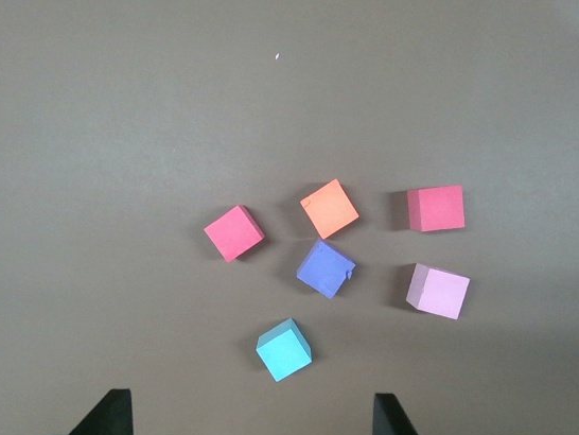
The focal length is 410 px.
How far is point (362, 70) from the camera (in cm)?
60.6
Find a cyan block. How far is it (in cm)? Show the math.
Location: (283, 349)
Edge pixels: (264, 362), (303, 338)
Size in pixels = √((303 - 264)² + (362 - 338)²) = 46 px
Real size ≈ 6.7 cm
Distance = focal length × real size / size in pixels = 410 × 6.7 / 46 = 59.7 cm
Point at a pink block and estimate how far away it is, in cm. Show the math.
Location: (234, 232)
Edge pixels: (215, 246), (253, 219)
Size in pixels = √((253 - 215)² + (246 - 219)²) = 47 px
Real size ≈ 6.6 cm
Distance = focal length × real size / size in pixels = 410 × 6.6 / 47 = 57.6 cm
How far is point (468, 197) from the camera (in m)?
0.625
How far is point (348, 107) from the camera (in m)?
0.613
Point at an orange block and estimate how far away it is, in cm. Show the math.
Location: (329, 207)
Edge pixels: (318, 190), (341, 227)
Size in pixels = √((341 - 318)² + (227 - 190)²) = 44 px
Real size ≈ 6.0 cm
Distance = focal length × real size / size in pixels = 410 × 6.0 / 44 = 55.9 cm
